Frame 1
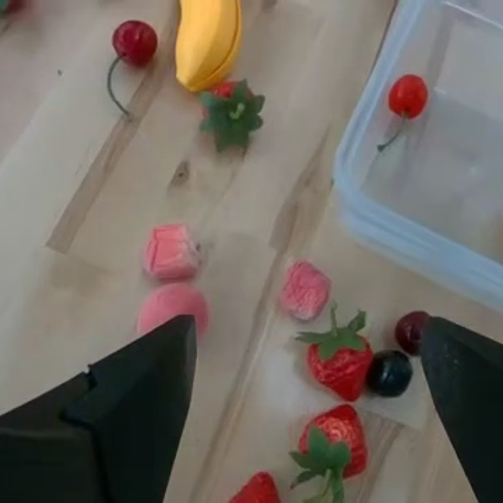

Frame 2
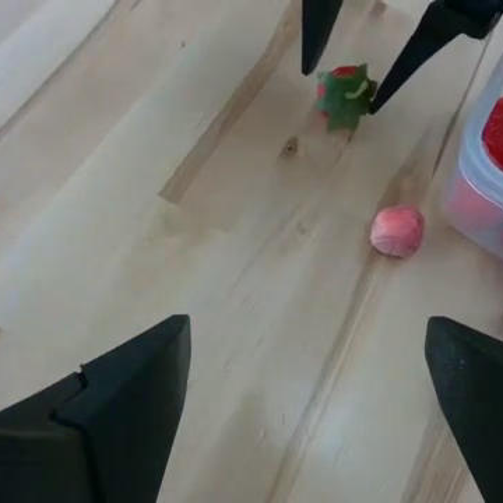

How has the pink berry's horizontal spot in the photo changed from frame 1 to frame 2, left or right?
right
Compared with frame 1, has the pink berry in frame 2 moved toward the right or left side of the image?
right
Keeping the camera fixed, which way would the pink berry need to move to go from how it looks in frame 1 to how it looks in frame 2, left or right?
right
